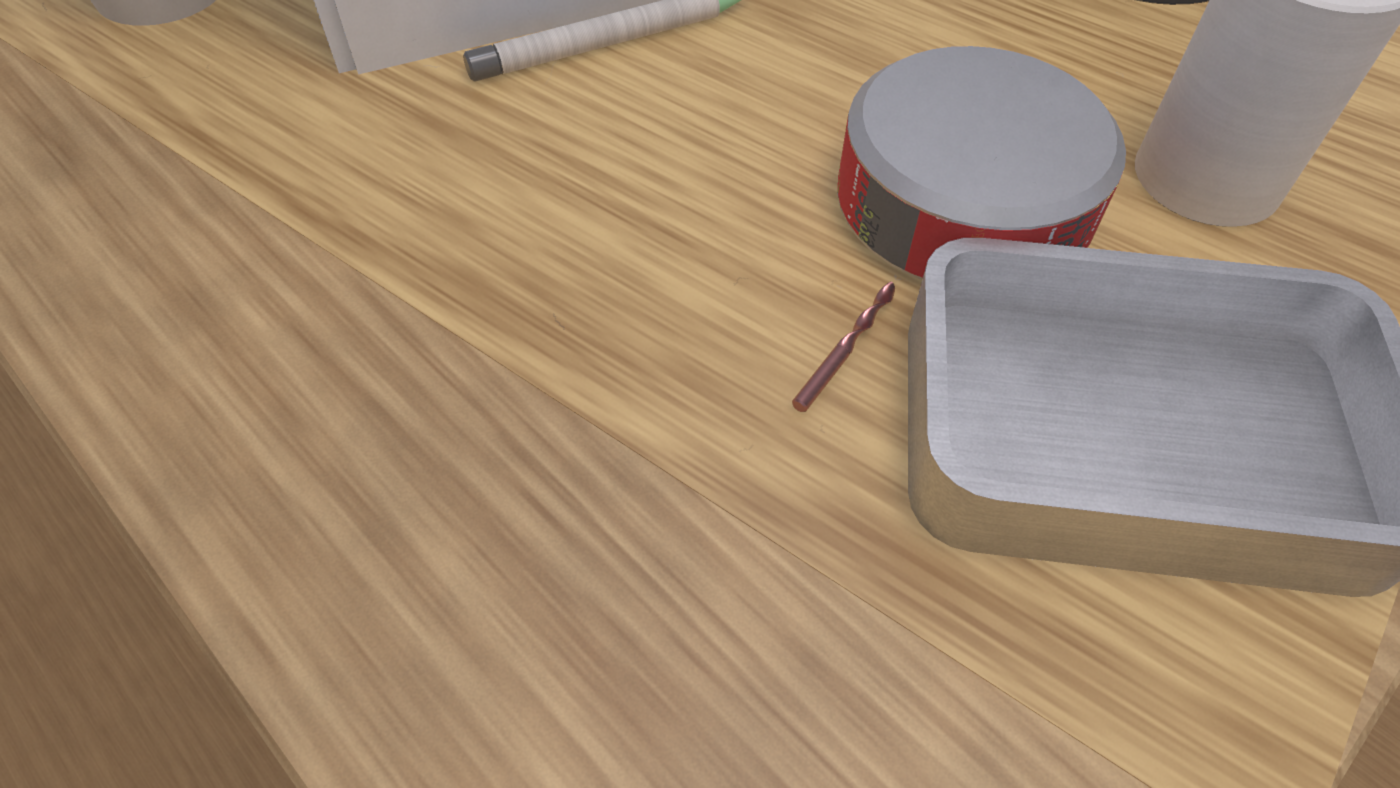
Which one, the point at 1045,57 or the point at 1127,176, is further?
the point at 1045,57

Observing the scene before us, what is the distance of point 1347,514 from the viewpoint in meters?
0.252

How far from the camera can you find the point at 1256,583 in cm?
24.2

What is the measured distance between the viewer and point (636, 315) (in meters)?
0.294

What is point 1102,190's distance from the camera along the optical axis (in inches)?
11.06

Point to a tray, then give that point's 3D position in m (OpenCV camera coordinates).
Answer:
(1157, 415), at (0.128, 0.006, 0.270)

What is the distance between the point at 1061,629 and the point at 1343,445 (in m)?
0.103

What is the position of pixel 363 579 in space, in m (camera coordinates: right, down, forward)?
(-0.085, 0.047, 0.242)

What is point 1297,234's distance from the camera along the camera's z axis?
31.8 cm

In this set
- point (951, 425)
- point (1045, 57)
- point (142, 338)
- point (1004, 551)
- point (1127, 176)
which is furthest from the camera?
point (1045, 57)

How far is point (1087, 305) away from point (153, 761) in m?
1.193

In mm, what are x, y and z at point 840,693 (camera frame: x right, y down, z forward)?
(33, 70, 226)

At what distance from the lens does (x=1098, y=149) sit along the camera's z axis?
0.946 feet

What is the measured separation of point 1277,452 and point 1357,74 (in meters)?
0.111

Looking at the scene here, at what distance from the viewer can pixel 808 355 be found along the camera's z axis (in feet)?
0.937

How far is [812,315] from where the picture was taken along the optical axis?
0.295m

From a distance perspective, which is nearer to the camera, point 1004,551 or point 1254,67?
point 1004,551

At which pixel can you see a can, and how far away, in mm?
[975,155], 286 mm

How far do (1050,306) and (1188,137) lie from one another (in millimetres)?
75
